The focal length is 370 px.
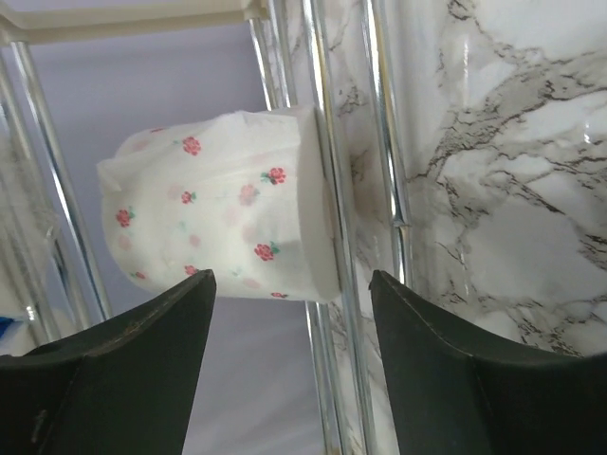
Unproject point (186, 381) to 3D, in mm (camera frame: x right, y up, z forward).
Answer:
(-37, -46, 115)

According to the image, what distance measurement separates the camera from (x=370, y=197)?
23.4 cm

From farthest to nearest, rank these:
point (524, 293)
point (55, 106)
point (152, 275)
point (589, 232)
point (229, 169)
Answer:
point (55, 106)
point (152, 275)
point (229, 169)
point (524, 293)
point (589, 232)

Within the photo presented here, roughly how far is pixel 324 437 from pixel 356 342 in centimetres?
18.3

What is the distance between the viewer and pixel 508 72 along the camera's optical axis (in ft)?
0.407

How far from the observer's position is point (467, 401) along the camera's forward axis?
61 mm

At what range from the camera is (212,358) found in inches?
15.96

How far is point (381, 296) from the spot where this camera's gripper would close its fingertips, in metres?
0.039

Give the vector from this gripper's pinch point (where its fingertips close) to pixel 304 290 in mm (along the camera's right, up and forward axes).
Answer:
(6, -10, 31)

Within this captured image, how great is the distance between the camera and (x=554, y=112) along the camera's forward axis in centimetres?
11.3

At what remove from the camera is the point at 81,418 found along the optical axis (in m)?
0.062

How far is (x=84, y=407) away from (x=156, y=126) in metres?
0.346

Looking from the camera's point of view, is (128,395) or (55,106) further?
(55,106)

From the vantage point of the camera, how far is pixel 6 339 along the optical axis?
0.162 meters

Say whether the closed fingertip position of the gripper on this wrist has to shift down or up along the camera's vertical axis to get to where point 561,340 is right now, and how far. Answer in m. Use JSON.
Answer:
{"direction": "down", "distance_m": 0.019}

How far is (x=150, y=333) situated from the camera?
0.291 feet

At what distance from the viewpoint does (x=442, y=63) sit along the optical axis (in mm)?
151

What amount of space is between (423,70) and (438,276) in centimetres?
9.8

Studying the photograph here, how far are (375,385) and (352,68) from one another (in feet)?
0.775

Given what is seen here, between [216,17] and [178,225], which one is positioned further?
[216,17]

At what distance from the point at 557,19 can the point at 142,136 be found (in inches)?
7.98

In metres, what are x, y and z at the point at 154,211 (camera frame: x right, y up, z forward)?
(-0.078, 0.010, 0.191)

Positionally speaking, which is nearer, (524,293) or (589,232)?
(589,232)

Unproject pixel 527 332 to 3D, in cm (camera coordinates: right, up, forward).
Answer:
(8.5, -3.9, 14.1)

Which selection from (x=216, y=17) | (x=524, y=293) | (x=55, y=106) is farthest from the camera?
(x=55, y=106)

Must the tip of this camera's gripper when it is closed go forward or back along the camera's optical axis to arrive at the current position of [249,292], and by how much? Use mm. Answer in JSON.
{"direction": "forward", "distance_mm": 42}

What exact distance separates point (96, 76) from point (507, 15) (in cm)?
34.8
